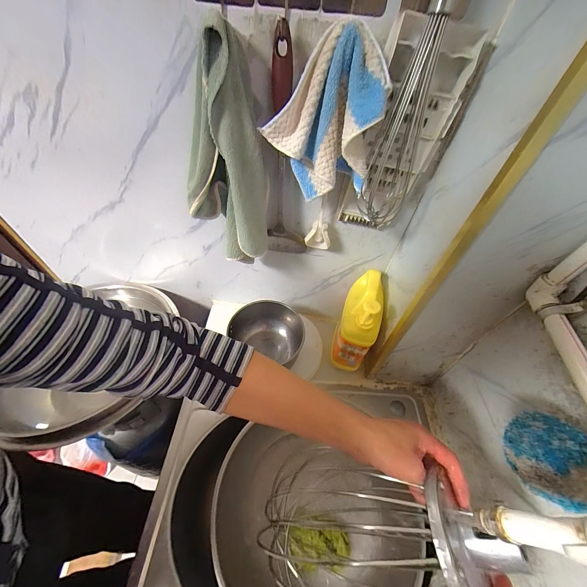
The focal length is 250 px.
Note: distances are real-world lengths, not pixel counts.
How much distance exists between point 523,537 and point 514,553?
0.302 feet

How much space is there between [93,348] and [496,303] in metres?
0.487

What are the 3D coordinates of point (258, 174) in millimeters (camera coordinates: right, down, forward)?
(-51, -176, 376)

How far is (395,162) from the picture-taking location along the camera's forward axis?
366 millimetres

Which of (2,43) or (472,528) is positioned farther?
(2,43)

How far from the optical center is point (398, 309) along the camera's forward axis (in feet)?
1.513

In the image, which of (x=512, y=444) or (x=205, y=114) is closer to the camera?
(x=512, y=444)

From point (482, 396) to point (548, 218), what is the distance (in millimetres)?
306

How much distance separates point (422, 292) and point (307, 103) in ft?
0.967

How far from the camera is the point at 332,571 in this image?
0.474m

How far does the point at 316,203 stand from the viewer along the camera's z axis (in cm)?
44.8

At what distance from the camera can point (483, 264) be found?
32.2 centimetres

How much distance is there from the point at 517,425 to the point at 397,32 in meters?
0.439

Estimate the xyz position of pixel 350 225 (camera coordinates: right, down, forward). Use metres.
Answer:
(0.107, -0.127, 0.476)

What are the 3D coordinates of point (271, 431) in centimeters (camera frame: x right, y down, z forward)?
(-5.2, 32.3, 59.5)

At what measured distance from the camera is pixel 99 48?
33.0 cm

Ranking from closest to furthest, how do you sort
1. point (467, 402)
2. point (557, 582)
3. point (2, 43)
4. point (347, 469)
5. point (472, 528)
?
point (472, 528) < point (557, 582) < point (2, 43) < point (467, 402) < point (347, 469)

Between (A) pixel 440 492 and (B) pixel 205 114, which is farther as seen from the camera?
(B) pixel 205 114

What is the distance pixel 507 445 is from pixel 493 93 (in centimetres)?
37.8

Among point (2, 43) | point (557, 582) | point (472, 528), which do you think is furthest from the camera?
point (2, 43)

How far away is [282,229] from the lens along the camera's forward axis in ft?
1.517

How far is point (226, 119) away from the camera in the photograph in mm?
310

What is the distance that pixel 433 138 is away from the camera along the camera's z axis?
0.331m
